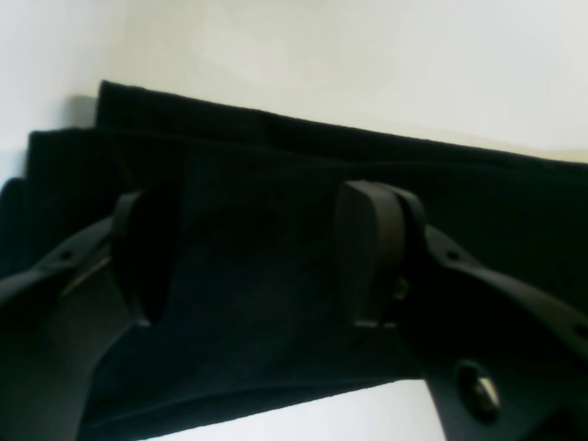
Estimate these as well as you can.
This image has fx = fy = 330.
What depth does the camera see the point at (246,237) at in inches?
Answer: approx. 5.2 in
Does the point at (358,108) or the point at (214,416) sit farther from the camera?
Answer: the point at (358,108)
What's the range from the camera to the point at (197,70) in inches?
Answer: approx. 6.0 in
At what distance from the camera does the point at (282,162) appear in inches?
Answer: approx. 5.5 in
